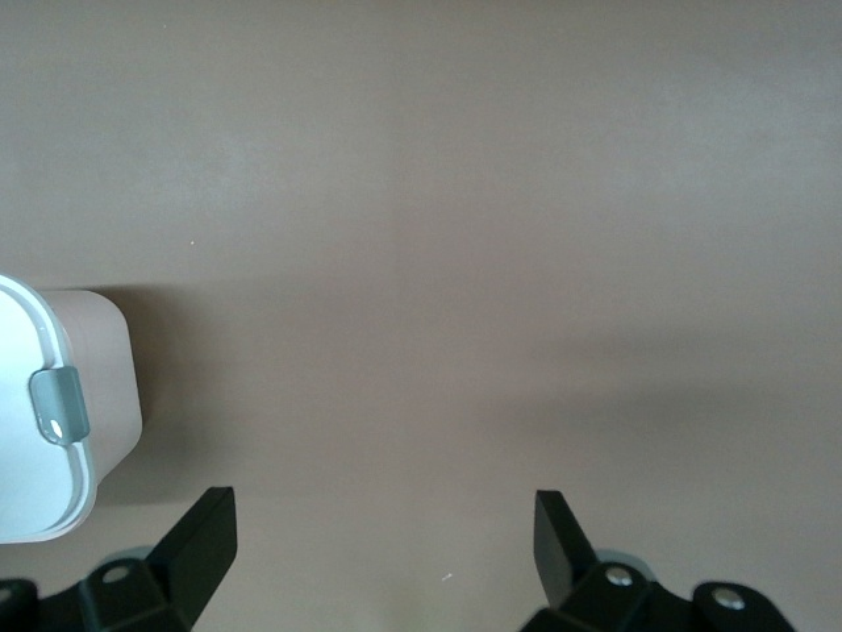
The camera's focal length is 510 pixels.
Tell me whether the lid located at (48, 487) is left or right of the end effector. Left
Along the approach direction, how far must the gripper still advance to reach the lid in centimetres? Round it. 25 cm
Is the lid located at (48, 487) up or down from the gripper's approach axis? Down
